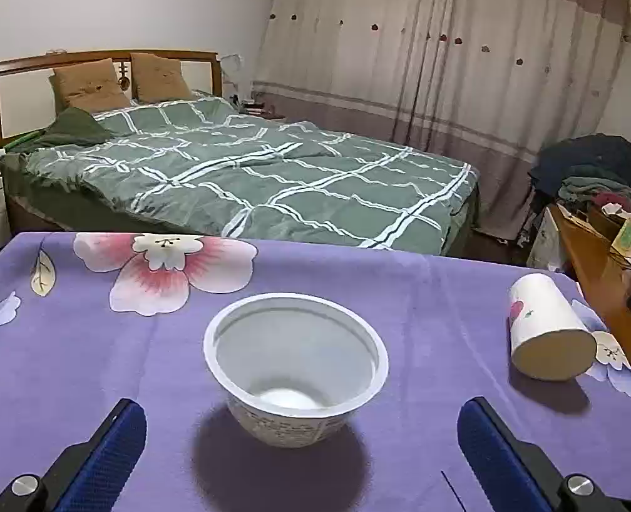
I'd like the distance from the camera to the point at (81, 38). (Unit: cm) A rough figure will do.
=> About 171 cm from the camera.
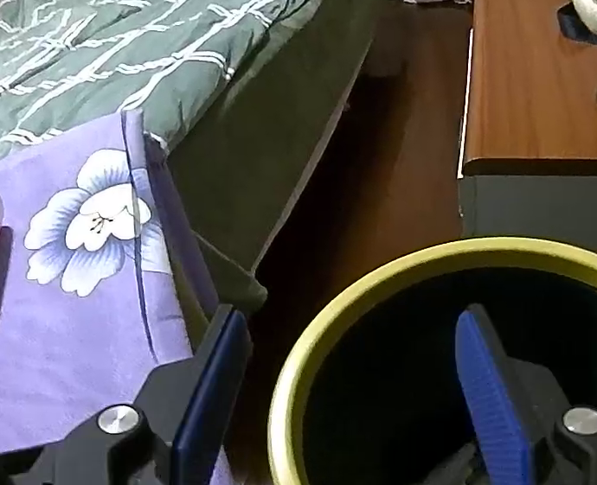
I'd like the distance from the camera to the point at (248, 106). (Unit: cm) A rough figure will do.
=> About 103 cm from the camera.
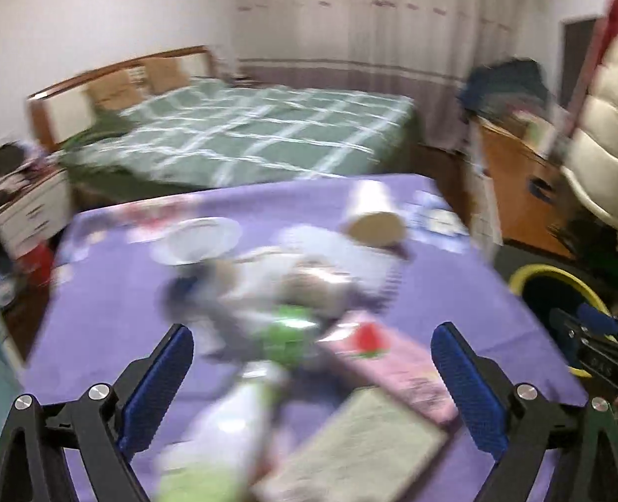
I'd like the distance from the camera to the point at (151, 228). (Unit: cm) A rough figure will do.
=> About 43 cm from the camera.
